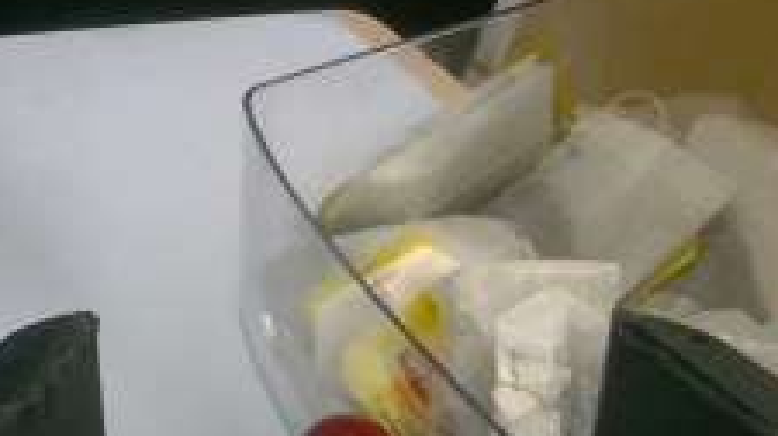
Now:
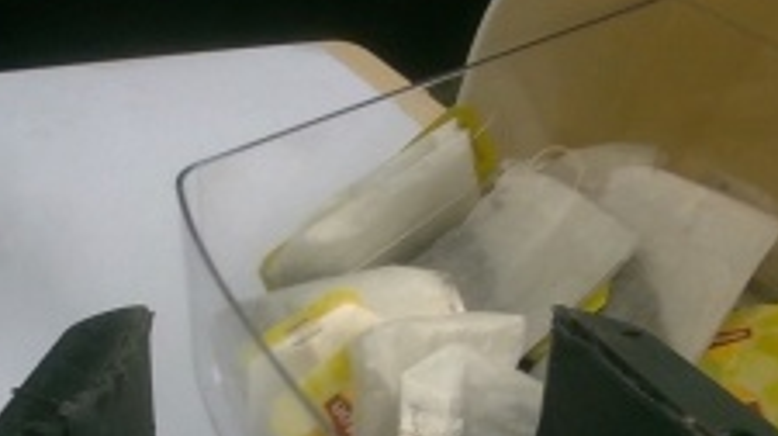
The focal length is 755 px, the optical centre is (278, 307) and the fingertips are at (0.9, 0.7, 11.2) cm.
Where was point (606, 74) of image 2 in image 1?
[687, 15]
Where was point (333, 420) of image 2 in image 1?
[409, 372]
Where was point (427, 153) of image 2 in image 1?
[504, 90]
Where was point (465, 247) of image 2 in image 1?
[537, 196]
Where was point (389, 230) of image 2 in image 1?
[458, 174]
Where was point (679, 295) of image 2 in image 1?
[774, 252]
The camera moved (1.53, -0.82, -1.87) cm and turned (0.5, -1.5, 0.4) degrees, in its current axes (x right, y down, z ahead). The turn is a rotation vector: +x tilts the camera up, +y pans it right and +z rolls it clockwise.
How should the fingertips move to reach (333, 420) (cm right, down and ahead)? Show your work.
Same point in image 1: (409, 372)
Lens distortion: small
Without the rotation = (409, 372) rotated by (-0.5, 1.5, -0.4) degrees = (430, 378)
Parallax in x = 430 - 333 = 97 px
Pixels from centre = 430 - 278 = 152 px
Depth = (focal length × move right - pixels from centre × move ahead) / parallax = (755 × 1.53 - 152 × (-1.87)) / 97 = (1155.15 - (-284.24)) / 97 = 1439.39 / 97 = 14.8 cm
Right of the camera = (x - centre x) × depth / focal length = (333 - 278) × 14.8 / 755 = 1.1 cm
Down from the camera = (y - centre y) × depth / focal length = (420 - 307) × 14.8 / 755 = 2.2 cm
Offset = (right, down, depth) - fingertips = (1.1, 2.2, 14.8) - (0.9, 0.7, 11.2) = (0.2, 1.5, 3.6) cm
Between the fingers? no
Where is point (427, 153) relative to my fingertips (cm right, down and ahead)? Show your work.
Same point in image 1: (504, 90)
Lens distortion: small
Without the rotation = (504, 90) rotated by (-0.5, 1.5, -0.4) degrees = (524, 94)
Parallax in x = 524 - 427 = 97 px
Pixels from centre = 524 - 278 = 246 px
Depth = (focal length × move right - pixels from centre × move ahead) / parallax = (755 × 1.53 - 246 × (-1.87)) / 97 = (1155.15 - (-460.02)) / 97 = 1615.17 / 97 = 16.7 cm
Right of the camera = (x - centre x) × depth / focal length = (427 - 278) × 16.7 / 755 = 3.3 cm
Down from the camera = (y - centre y) × depth / focal length = (153 - 307) × 16.7 / 755 = -3.4 cm
Offset = (right, down, depth) - fingertips = (3.3, -3.4, 16.7) - (0.9, 0.7, 11.2) = (2.4, -4.1, 5.5) cm
Between the fingers? no
